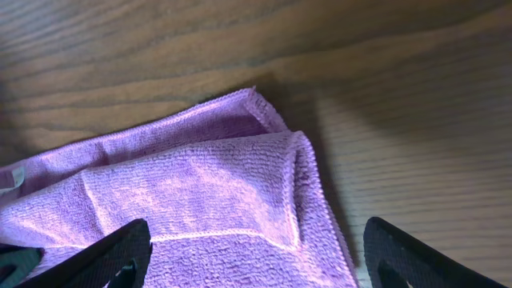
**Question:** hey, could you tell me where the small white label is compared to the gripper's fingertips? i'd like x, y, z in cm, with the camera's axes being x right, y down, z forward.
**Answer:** (-20.3, -0.9, 12.8)

